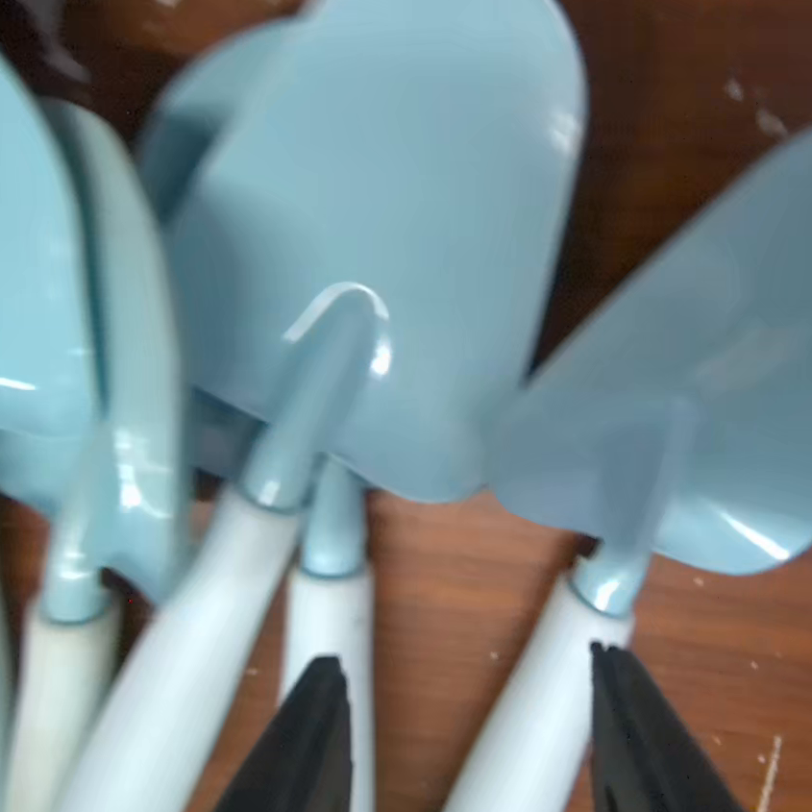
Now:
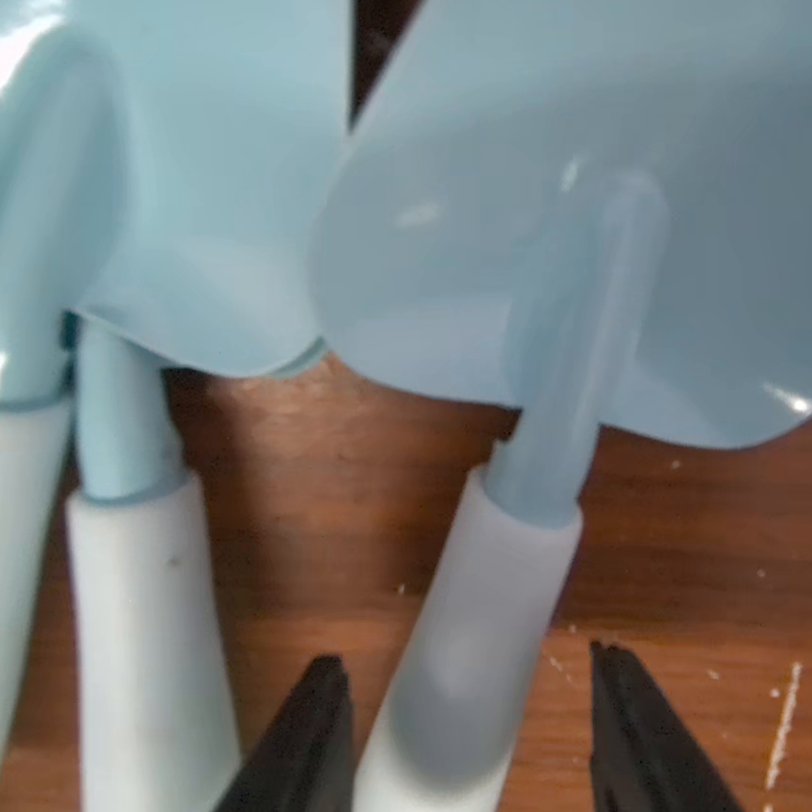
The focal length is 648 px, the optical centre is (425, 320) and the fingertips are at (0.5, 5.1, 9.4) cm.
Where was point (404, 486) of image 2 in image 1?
[508, 581]
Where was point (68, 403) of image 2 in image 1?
[305, 510]
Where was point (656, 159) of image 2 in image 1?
[689, 389]
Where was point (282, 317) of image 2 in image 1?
[462, 470]
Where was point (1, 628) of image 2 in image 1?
[235, 661]
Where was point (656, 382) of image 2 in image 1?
[688, 527]
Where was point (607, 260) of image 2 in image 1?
[660, 450]
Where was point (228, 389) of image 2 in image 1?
[394, 504]
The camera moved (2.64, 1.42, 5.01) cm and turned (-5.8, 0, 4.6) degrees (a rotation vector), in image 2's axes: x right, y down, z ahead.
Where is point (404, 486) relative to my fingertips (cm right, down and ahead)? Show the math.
In image 1: (508, 581)
Lens distortion: small
With the camera's turn undone = (508, 581) rotated by (5.8, 0, -4.6) degrees = (523, 500)
Parallax in x = 523 - 404 = 119 px
Pixels from centre = 523 - 425 = 98 px
Depth = (focal length · move right - pixels from centre · move ahead) / parallax = (648 · 2.64 - 98 · 5.01) / 119 = (1710.72 - 490.98) / 119 = 1219.74 / 119 = 10.2 cm
Right of the camera = (x - centre x) · depth / focal length = (404 - 425) · 10.2 / 648 = -0.3 cm
Down from the camera = (y - centre y) · depth / focal length = (486 - 320) · 10.2 / 648 = 2.6 cm
From the fingertips = (right, down, depth) - fingertips = (-0.3, 2.6, 10.2) - (0.5, 5.1, 9.4) = (-0.8, -2.5, 0.8) cm
Would the fingertips close on that exact spot? no
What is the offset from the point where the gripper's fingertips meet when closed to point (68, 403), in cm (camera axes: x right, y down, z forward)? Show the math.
In image 1: (305, 510)
Lens distortion: small
With the camera's turn undone = (305, 510) rotated by (5.8, 0, -4.6) degrees = (321, 449)
Parallax in x = 321 - 68 = 253 px
Pixels from centre = 321 - 425 = -104 px
Depth = (focal length · move right - pixels from centre · move ahead) / parallax = (648 · 2.64 - (-104) · 5.01) / 253 = (1710.72 - (-521.04)) / 253 = 2231.76 / 253 = 8.8 cm
Right of the camera = (x - centre x) · depth / focal length = (68 - 425) · 8.8 / 648 = -4.8 cm
Down from the camera = (y - centre y) · depth / focal length = (403 - 320) · 8.8 / 648 = 1.1 cm
From the fingertips = (right, down, depth) - fingertips = (-4.8, 1.1, 8.8) - (0.5, 5.1, 9.4) = (-5.3, -4.0, -0.6) cm
Would the fingertips close on that exact spot? no
